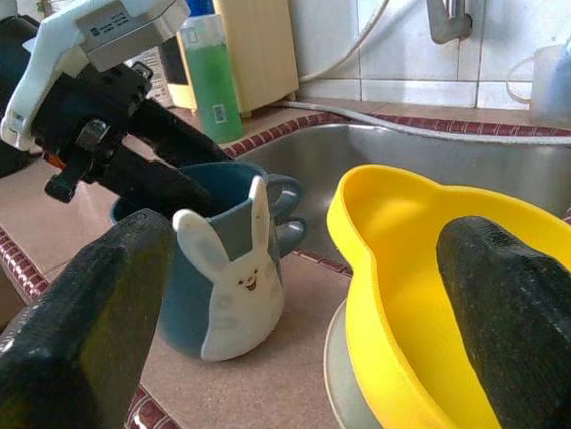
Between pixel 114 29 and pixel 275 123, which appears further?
pixel 275 123

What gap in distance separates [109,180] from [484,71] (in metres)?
0.522

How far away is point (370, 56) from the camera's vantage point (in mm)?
647

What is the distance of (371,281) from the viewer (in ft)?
0.400

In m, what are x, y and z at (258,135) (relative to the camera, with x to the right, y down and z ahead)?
(-0.040, -0.118, 0.609)

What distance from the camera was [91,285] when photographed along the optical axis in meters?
0.063

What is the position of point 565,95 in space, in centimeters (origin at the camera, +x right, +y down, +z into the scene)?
(30.0, -12.8, 44.4)

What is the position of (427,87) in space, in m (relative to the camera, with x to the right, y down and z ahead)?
(0.209, -0.188, 0.607)

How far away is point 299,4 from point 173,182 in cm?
59.7

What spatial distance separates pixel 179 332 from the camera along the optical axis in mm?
213

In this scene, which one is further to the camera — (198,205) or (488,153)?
(488,153)

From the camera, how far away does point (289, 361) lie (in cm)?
22.4

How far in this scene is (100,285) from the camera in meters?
0.064

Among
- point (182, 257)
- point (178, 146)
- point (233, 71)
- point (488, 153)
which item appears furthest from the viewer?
point (233, 71)

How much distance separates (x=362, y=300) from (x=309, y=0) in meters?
0.673

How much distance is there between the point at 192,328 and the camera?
0.209 meters

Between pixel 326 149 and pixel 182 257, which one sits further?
pixel 326 149

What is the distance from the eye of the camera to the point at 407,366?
0.345ft

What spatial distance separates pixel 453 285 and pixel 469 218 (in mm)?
16

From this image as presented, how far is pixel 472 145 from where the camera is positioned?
1.639 ft

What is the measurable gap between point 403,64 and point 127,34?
0.542m

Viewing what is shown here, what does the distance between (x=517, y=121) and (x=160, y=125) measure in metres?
0.441

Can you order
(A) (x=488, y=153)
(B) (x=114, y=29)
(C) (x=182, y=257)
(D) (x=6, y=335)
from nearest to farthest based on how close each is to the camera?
(D) (x=6, y=335)
(B) (x=114, y=29)
(C) (x=182, y=257)
(A) (x=488, y=153)
